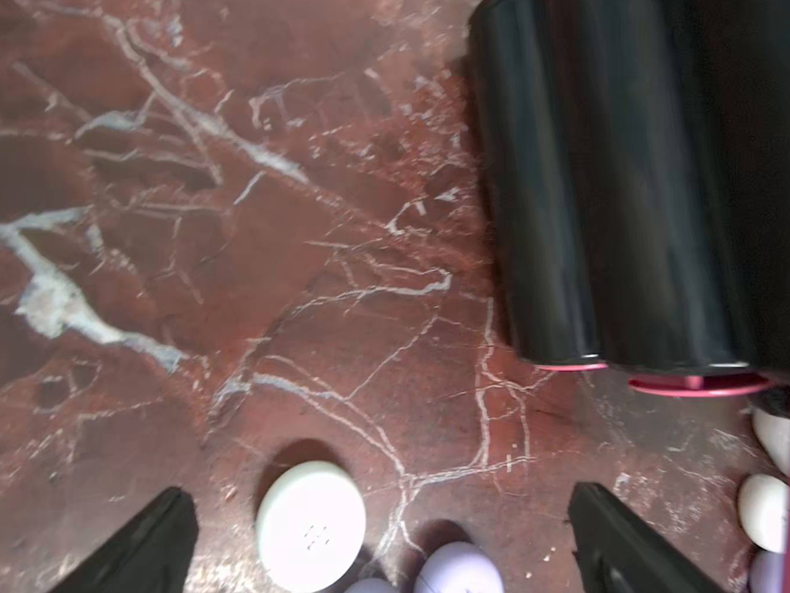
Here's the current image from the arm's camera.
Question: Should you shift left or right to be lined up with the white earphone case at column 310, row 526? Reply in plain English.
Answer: Confirmed: left.

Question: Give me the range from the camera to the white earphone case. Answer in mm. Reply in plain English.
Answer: 175mm or so.

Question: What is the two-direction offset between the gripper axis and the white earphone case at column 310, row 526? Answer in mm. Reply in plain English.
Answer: Move 32mm to the left and 84mm down.

